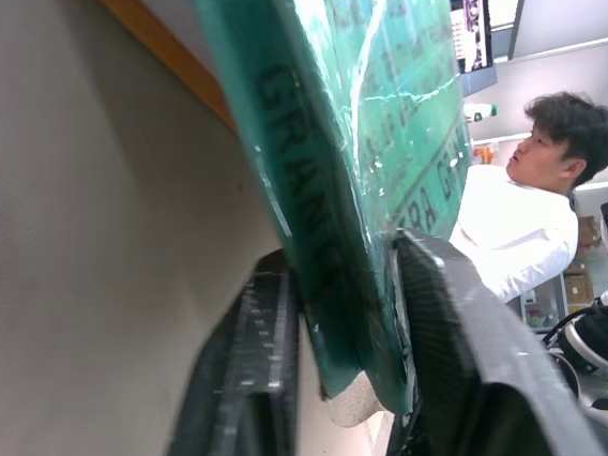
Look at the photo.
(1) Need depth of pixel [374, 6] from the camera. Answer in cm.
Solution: Close to 10.2 centimeters.
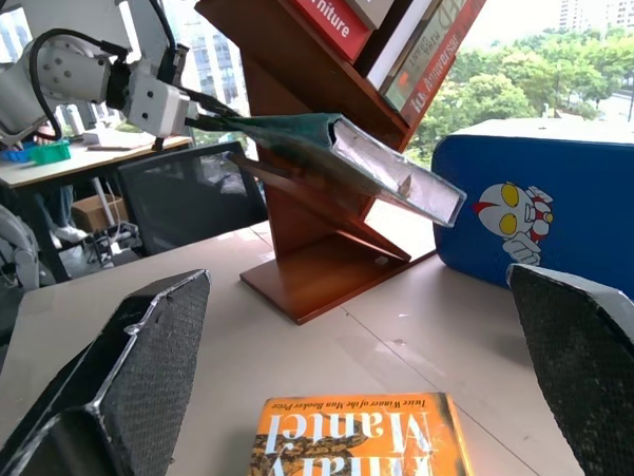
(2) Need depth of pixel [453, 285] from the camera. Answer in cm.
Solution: Close to 51.0 centimeters.
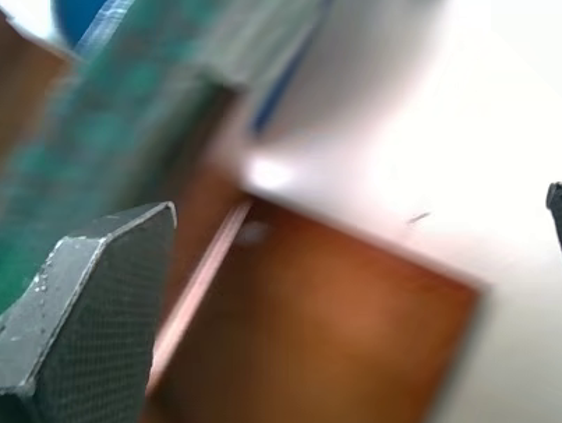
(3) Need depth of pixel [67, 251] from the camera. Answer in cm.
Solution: Close to 7.6 centimeters.
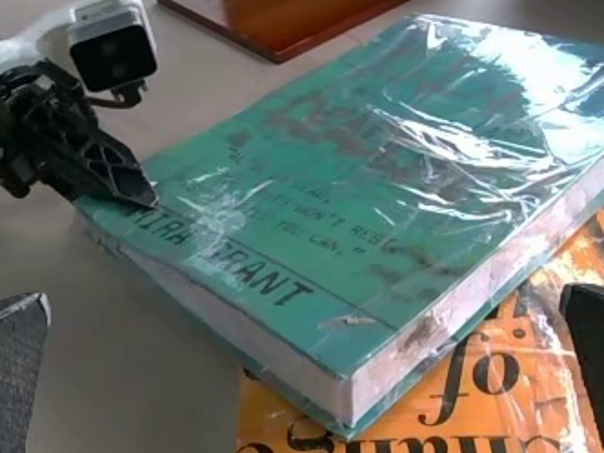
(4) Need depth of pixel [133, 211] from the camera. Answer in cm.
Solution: Close to 31.3 centimeters.
